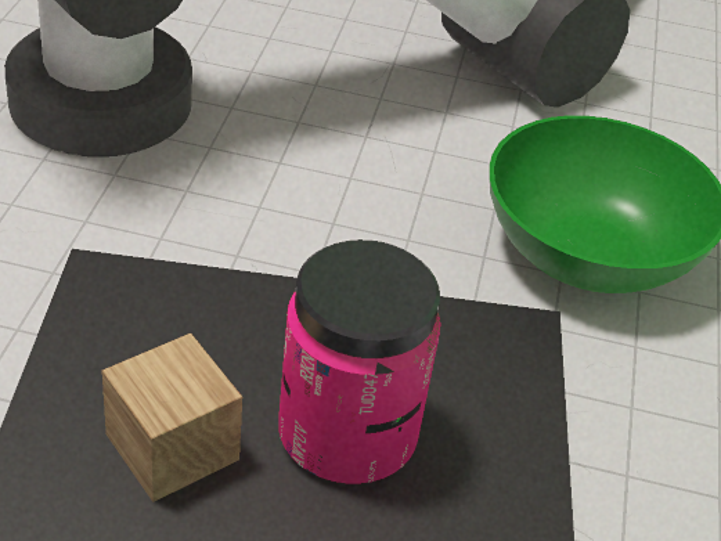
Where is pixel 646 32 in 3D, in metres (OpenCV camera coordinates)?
(0.218, -0.181, 0.904)

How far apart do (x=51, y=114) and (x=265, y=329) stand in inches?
7.72

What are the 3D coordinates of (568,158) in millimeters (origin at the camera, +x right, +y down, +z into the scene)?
(128, -69, 733)

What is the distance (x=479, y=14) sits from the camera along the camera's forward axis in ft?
2.507

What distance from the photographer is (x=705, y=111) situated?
32.78 inches

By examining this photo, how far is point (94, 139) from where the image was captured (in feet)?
2.345

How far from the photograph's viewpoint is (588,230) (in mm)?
718

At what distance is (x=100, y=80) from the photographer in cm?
71.6

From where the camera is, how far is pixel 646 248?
70.9 centimetres

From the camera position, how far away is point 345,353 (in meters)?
0.504

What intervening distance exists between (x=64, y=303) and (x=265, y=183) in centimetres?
15.4

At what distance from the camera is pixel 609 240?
713mm

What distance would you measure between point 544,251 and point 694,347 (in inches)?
4.01
